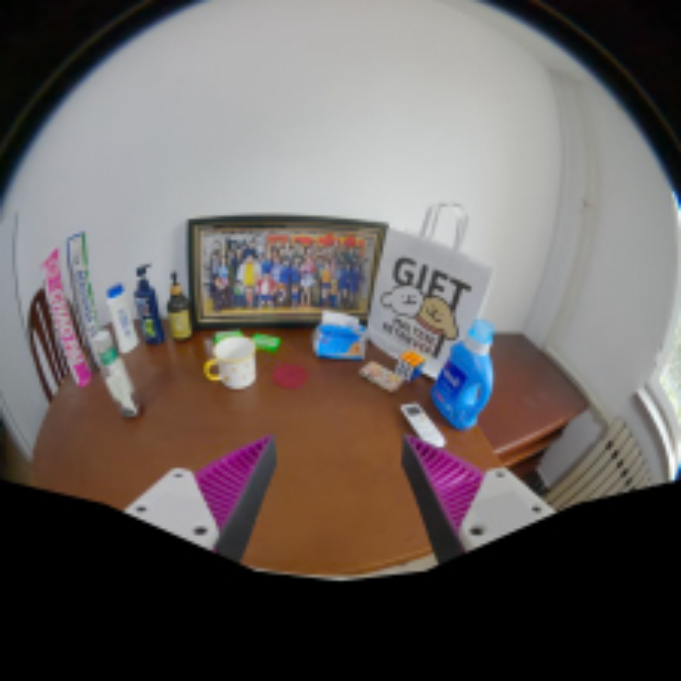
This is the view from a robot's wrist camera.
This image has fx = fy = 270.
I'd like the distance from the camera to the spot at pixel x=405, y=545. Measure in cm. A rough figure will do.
32 centimeters

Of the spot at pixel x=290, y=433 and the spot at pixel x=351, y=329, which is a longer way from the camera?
the spot at pixel x=351, y=329

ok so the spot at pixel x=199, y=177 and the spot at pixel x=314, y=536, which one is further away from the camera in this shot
the spot at pixel x=199, y=177

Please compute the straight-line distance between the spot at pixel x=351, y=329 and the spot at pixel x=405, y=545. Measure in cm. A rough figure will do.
53 centimeters

